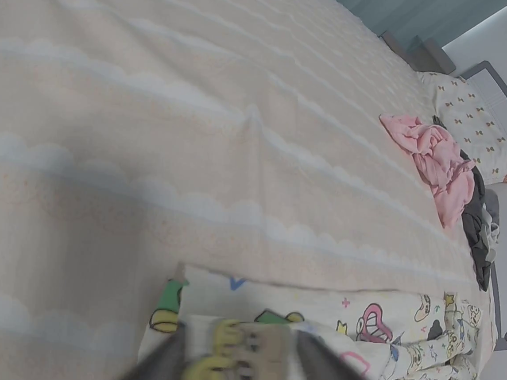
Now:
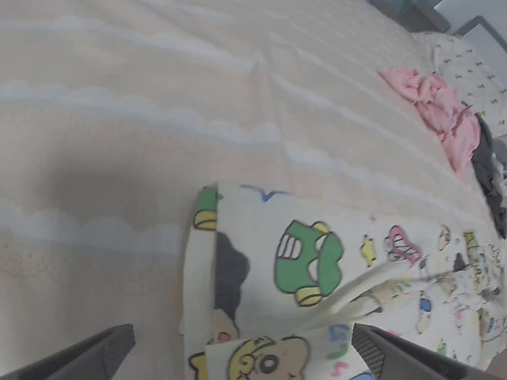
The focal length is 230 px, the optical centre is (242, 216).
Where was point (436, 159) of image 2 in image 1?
[427, 217]
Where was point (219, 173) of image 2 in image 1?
[187, 257]
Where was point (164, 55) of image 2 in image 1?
[142, 102]
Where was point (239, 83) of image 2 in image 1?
[225, 143]
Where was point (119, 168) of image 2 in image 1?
[74, 254]
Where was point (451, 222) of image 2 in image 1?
[433, 288]
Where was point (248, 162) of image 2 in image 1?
[221, 247]
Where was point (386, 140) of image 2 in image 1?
[378, 203]
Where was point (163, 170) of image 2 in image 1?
[122, 257]
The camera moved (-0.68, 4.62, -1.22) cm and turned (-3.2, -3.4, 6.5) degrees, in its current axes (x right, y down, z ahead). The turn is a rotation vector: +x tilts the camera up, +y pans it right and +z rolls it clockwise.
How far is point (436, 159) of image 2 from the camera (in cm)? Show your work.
Same point in image 1: (427, 217)
Lens distortion: too large to triangulate
Estimated depth ≈ 32.3 cm
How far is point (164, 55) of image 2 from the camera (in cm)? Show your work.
Same point in image 1: (142, 102)
Lens distortion: too large to triangulate
Estimated depth ≈ 14.6 cm
